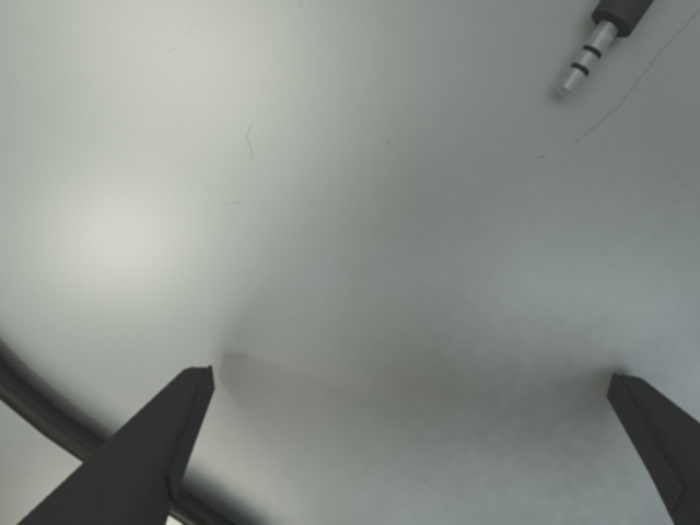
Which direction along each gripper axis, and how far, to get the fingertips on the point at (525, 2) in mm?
20 to the right, 65 up, 28 forward
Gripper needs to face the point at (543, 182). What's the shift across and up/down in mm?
24 to the right, 35 up
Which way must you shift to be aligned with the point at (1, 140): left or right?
left
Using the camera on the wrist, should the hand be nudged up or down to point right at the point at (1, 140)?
up
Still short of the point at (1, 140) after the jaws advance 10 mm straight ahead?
yes
